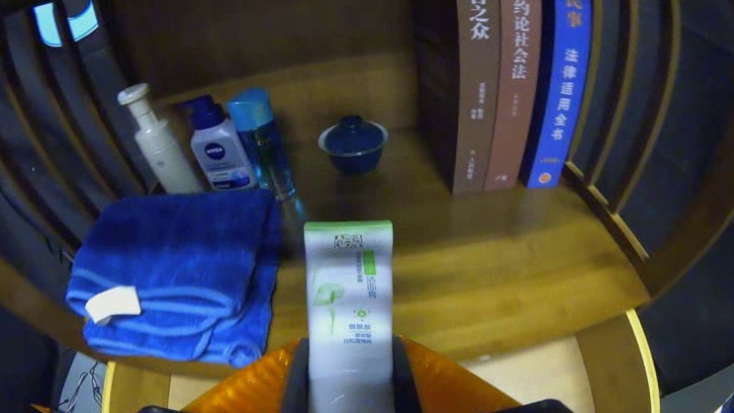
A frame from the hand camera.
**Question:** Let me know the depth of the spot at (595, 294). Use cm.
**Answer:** Depth: 21.7 cm.

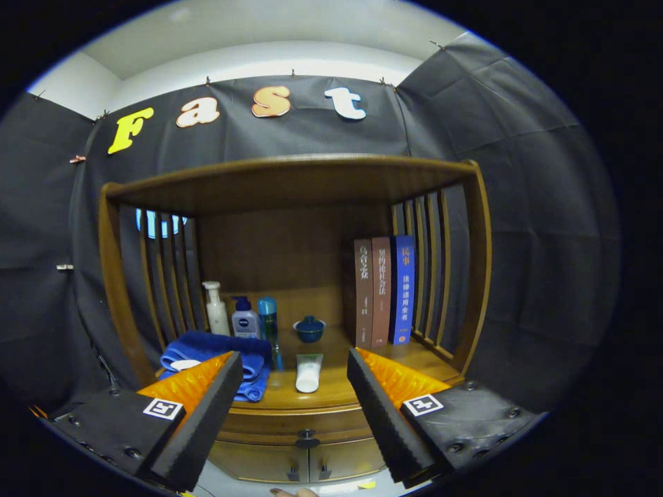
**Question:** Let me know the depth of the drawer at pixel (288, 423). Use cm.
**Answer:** Depth: 23.9 cm.

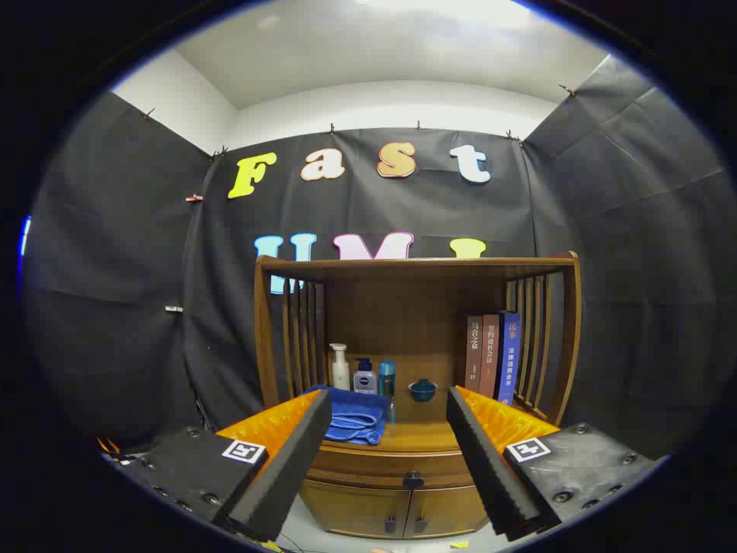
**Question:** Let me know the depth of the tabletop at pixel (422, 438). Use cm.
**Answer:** Depth: 38.3 cm.

